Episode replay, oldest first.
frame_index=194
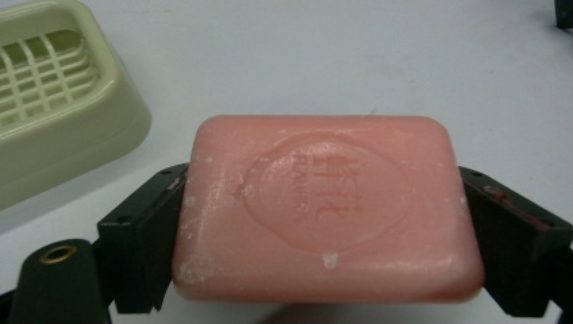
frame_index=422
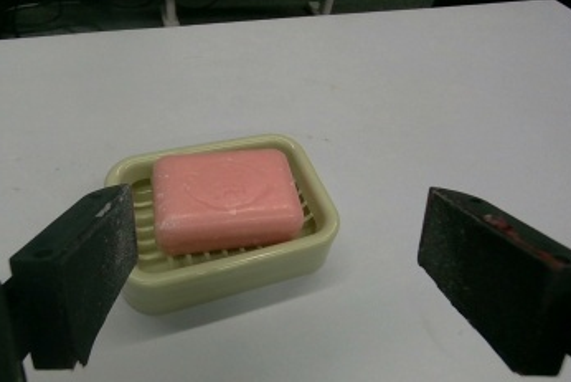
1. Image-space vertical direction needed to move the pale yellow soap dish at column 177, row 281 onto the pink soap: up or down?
up
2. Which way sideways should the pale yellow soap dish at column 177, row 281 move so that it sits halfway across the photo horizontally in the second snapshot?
right
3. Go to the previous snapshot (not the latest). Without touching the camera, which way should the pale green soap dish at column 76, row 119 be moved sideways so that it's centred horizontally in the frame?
right
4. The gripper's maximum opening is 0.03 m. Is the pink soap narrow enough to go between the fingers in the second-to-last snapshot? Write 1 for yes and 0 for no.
0
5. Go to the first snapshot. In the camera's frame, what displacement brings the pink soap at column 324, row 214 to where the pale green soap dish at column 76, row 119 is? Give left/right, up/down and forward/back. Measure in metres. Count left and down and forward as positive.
[+0.09, -0.03, +0.05]
